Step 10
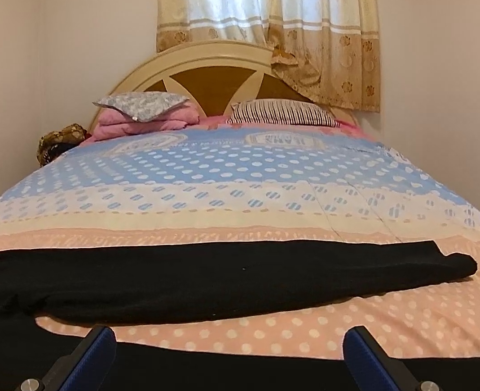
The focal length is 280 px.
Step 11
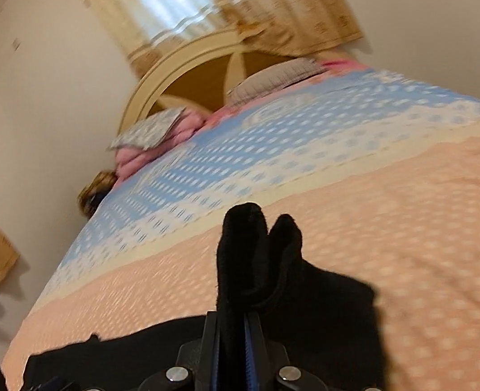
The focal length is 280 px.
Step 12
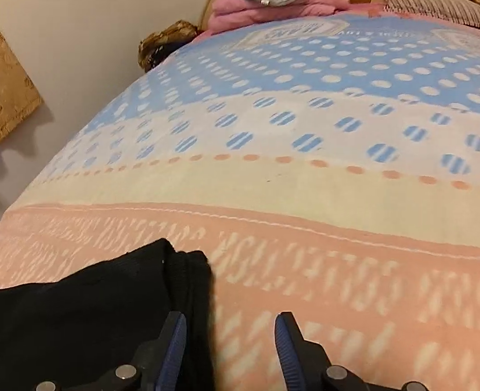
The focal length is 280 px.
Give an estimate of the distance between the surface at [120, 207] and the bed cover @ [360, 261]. They're about 23.4cm apart.
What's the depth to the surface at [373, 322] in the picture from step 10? The surface at [373, 322] in the picture from step 10 sits about 22.3cm away.
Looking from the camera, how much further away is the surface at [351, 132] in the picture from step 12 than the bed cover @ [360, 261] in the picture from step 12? Close to 9.8cm.
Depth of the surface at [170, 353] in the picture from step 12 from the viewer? Around 8.0cm.
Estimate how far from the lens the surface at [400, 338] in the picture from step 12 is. 11.0cm from the camera.
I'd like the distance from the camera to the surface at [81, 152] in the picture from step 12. About 46.7cm from the camera.
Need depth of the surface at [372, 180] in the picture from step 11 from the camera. The surface at [372, 180] in the picture from step 11 sits about 39.4cm away.
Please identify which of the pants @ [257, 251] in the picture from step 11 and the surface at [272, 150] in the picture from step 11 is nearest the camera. The pants @ [257, 251] in the picture from step 11, by the look of it.
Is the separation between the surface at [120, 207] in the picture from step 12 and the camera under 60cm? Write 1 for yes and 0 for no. 1
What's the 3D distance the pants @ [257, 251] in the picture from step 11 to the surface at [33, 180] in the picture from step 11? About 229.6cm.
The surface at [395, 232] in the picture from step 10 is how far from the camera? The depth is 41.3cm.
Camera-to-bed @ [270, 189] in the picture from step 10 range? That's 58.4cm.
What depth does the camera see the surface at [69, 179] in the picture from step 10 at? 75.8cm, roughly.
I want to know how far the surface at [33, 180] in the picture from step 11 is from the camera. Maybe 173.9cm.
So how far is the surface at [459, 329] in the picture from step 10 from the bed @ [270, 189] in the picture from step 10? That's roughly 44.7cm.
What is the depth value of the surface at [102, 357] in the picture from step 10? Approximately 8.2cm.
